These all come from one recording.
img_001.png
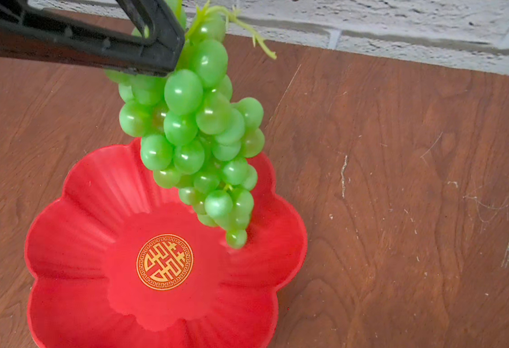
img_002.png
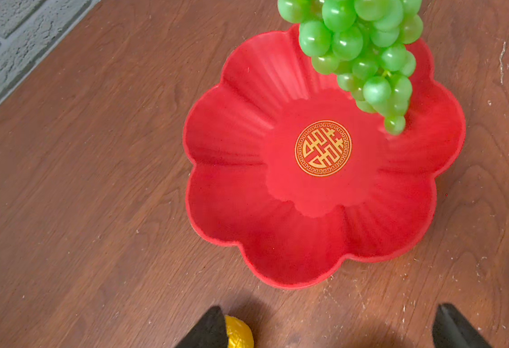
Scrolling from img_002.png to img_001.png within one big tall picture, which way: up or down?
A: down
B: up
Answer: B
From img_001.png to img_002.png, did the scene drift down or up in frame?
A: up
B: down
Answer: A
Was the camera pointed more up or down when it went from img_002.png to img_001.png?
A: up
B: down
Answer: A
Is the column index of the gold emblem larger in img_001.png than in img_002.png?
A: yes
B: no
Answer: B
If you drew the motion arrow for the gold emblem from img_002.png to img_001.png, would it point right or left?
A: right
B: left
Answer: B
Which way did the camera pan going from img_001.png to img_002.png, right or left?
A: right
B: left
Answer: B
